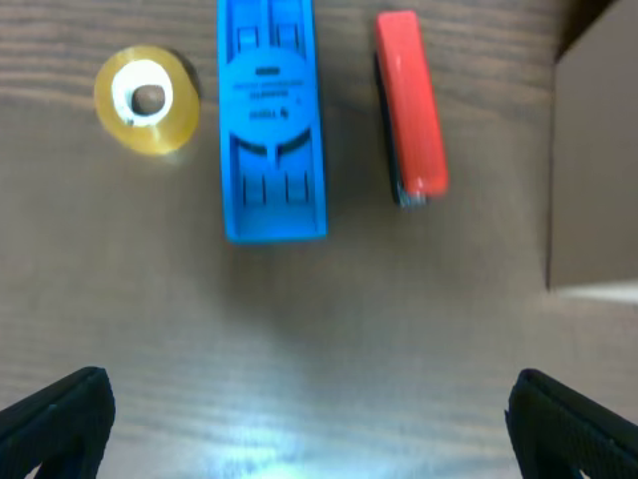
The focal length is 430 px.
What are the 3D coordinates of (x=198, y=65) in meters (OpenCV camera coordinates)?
(-0.071, -0.101, 0.250)

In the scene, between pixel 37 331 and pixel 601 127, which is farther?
pixel 37 331

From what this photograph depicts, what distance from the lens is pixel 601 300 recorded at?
23.0cm

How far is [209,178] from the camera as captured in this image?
23.8 centimetres

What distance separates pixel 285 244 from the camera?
0.763 ft

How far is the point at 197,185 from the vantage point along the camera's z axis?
23.8cm

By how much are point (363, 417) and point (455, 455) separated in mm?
49

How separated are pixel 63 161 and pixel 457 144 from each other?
223 mm

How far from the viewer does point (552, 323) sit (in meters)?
0.228

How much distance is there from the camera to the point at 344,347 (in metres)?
0.224

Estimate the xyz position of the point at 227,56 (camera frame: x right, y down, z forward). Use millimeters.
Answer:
(-49, -98, 229)

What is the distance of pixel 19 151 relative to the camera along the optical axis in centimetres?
24.0

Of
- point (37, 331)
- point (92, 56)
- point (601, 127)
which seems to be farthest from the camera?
point (92, 56)

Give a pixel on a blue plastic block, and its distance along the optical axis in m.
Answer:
[275,120], 0.216 m

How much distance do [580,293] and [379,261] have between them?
0.098 metres

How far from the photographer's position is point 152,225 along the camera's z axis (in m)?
0.233

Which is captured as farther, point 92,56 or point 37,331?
point 92,56

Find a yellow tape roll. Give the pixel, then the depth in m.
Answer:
(146, 99), 0.245 m

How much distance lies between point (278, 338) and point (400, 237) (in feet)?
0.277
